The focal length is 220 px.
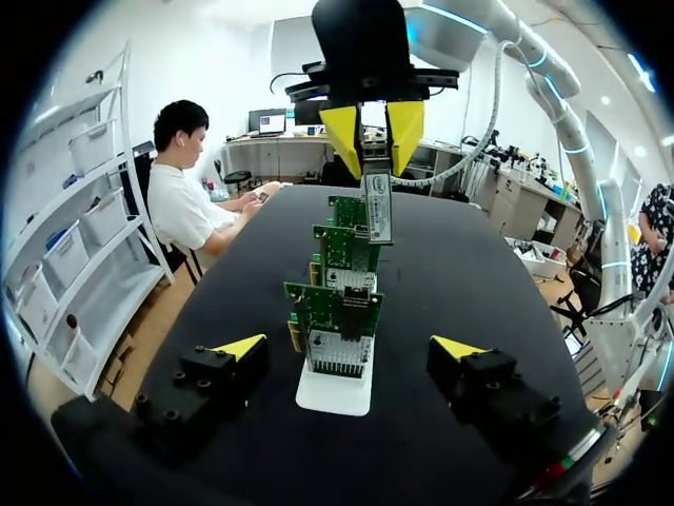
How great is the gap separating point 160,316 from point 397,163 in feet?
5.191

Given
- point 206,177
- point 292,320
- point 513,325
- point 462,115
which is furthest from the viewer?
point 462,115

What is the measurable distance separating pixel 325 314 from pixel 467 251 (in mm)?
418

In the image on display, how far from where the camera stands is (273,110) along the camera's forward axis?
232.4cm

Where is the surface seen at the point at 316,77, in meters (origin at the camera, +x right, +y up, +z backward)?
(-0.027, 0.160, -0.147)

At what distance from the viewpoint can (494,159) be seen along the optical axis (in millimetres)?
1708

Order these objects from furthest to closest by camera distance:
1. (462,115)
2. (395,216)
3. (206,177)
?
(462,115)
(206,177)
(395,216)

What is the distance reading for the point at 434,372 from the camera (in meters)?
0.086

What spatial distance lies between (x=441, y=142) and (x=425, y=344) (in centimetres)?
289.4

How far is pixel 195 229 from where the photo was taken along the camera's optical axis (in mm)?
637

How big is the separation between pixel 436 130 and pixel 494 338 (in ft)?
9.750

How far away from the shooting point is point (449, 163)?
248.0cm

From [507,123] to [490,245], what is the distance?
2.989 m

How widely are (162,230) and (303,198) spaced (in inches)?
20.43

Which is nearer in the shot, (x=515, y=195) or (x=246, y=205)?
(x=246, y=205)

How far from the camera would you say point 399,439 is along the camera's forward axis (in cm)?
16.9

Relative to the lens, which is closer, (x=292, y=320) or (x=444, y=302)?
(x=292, y=320)

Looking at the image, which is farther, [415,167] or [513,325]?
[415,167]

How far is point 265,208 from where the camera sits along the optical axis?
1.880 feet

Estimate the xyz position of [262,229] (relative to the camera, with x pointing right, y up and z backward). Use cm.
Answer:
(-19.4, 6.6, -48.2)

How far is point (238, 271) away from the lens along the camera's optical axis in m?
0.363

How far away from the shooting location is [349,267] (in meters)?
0.222

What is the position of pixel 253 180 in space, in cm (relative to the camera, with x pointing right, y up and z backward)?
(-131.9, 108.2, -278.8)
